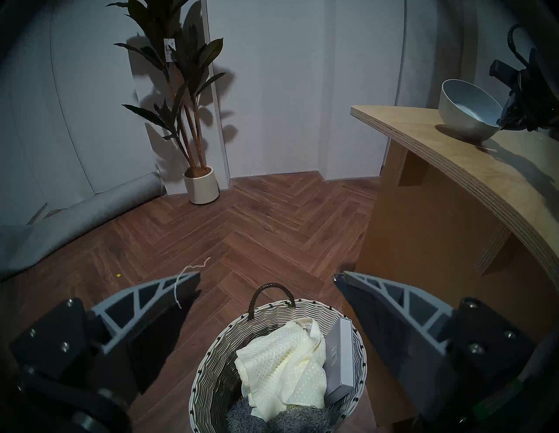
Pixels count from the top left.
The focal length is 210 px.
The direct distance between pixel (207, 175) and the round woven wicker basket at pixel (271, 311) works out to 111.6 cm.
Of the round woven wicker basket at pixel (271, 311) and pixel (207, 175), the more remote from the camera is pixel (207, 175).
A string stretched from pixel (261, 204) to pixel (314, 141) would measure 74.0 cm.
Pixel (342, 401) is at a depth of 38.7 cm.
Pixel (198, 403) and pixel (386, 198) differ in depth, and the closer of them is pixel (198, 403).
